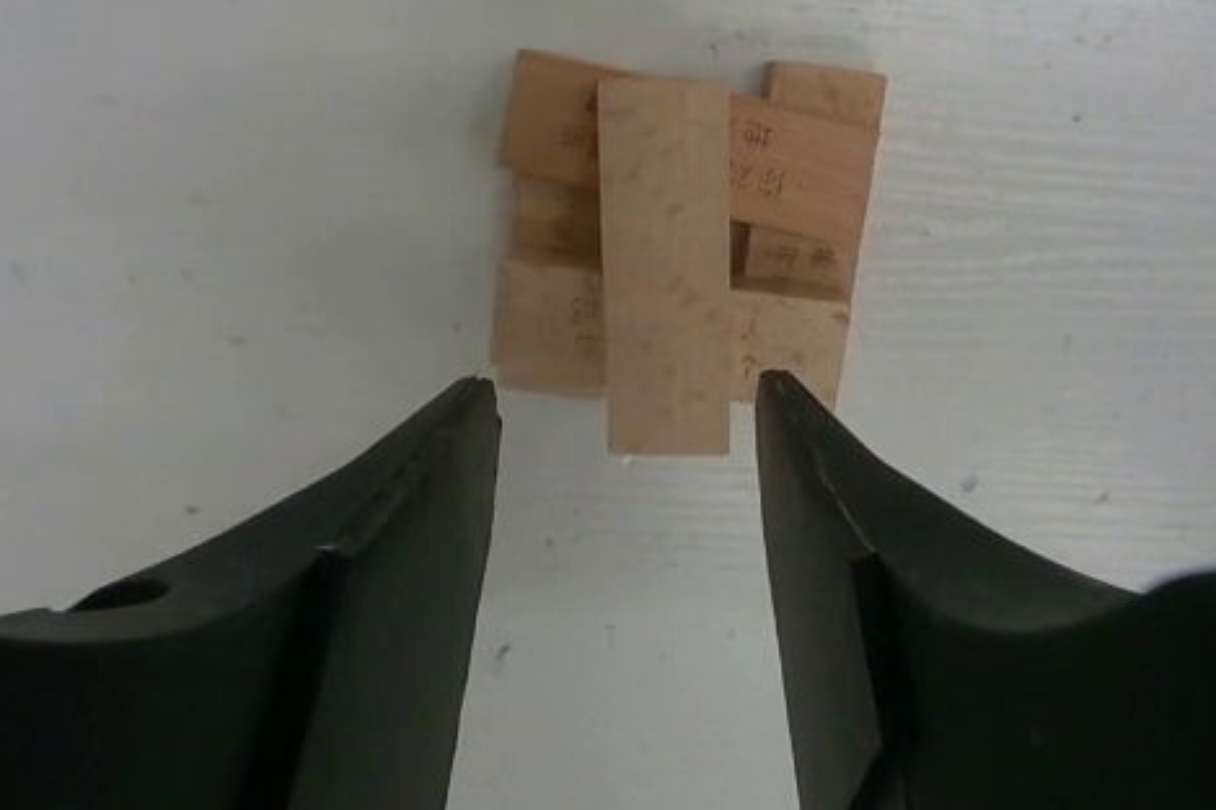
Prompt: Grasp planning: width of the wood block located at x=666, y=128?
Response: That'd be about 0.024 meters.

Prompt: What does the wood block located at x=666, y=128 measure lengthwise?
Response: Roughly 0.073 meters.

